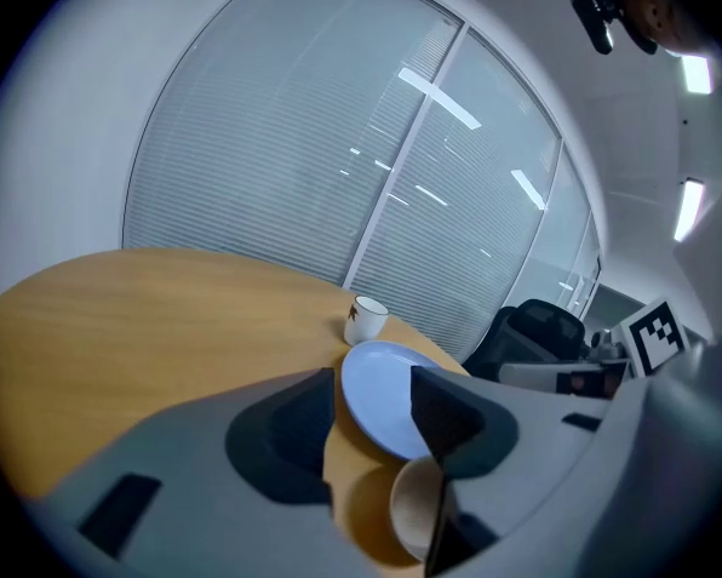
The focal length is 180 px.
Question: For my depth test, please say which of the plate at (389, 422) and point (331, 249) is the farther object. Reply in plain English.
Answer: That's point (331, 249).

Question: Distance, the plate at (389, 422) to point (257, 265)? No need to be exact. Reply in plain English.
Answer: About 553 millimetres apart.

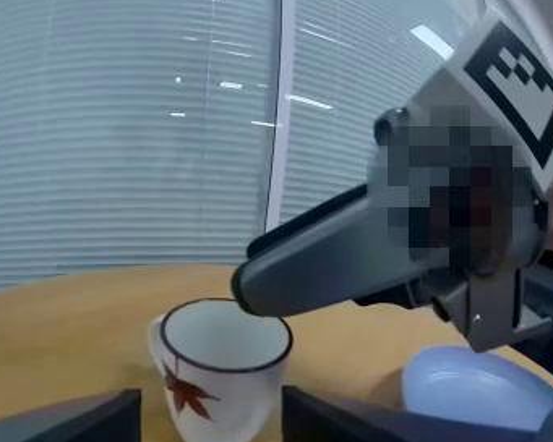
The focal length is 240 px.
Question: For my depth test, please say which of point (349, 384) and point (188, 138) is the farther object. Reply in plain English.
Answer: That's point (188, 138).

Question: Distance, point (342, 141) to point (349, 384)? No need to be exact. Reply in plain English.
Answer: About 566 millimetres apart.

